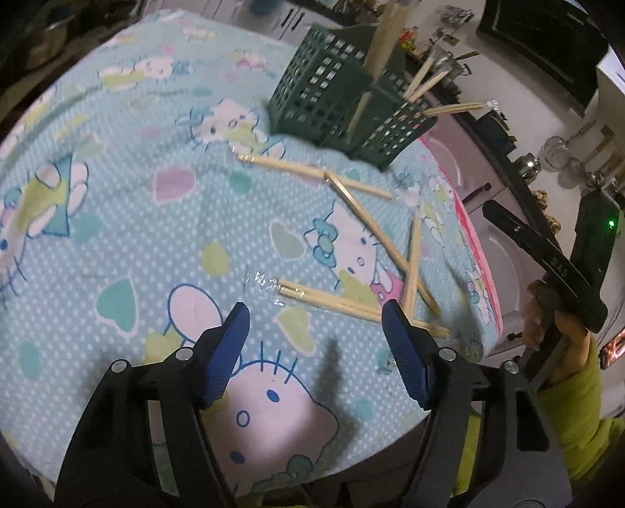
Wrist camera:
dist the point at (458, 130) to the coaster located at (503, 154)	not in view
the cartoon-cat tablecloth located at (129, 218) depth estimate	114mm
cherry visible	no
range the point at (121, 178) to the point at (464, 302)	388mm
the point at (147, 278) camera depth	108mm
